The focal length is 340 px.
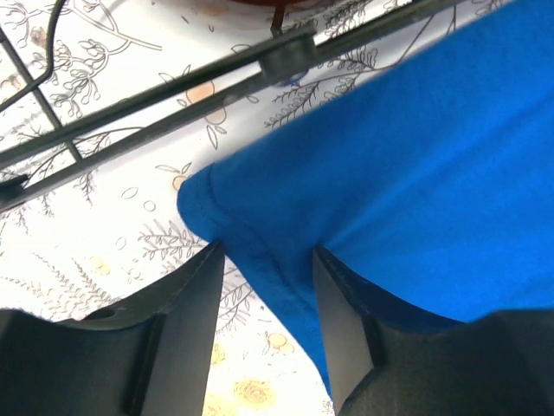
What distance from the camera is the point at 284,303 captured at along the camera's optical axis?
164 millimetres

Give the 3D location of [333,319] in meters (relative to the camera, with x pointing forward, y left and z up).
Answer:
(0.100, -0.019, -0.032)

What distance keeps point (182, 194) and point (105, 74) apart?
0.058m

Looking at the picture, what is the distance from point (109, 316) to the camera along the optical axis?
0.071 metres

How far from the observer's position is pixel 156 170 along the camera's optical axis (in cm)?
15.3

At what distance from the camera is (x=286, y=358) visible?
0.187 metres

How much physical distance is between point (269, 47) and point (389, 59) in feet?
0.221

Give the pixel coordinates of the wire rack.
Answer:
(286, 54)

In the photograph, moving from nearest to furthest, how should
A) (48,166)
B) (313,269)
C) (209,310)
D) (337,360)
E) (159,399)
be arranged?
(159,399) < (337,360) < (209,310) < (313,269) < (48,166)

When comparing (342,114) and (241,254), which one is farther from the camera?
(241,254)

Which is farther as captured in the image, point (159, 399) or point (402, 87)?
point (402, 87)

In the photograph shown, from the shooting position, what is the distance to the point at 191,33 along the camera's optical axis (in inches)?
4.88

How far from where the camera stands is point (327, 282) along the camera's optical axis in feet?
0.359

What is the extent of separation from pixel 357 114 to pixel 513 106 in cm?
4.9

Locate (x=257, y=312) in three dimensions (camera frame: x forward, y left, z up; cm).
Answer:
(17.7, 0.7, -5.3)

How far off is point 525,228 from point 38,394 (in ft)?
0.499

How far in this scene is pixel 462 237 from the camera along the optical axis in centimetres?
13.3

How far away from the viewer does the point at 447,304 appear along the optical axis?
14.8 cm
